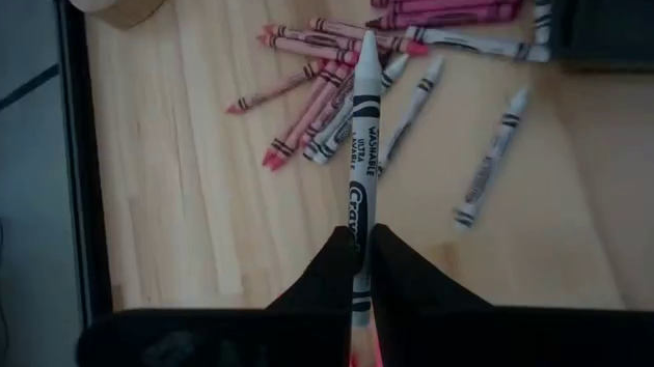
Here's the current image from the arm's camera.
the spot at pixel 452,312 to the grey crayon near 361,141 straight line - 2.4 in
distance camera to the spot at pixel 55,280 - 70.0 in
distance from camera to the spot at pixel 310,116 - 9.6 in
the spot at pixel 175,274 rearward offset from the spot at pixel 452,312 - 9.4 in
further back: the spot at pixel 27,101 or the grey crayon near 361,141 - the spot at pixel 27,101
distance camera to the spot at pixel 514,137 - 7.5 in
measured distance the spot at pixel 55,280 to the spot at pixel 27,101 - 43.2 in
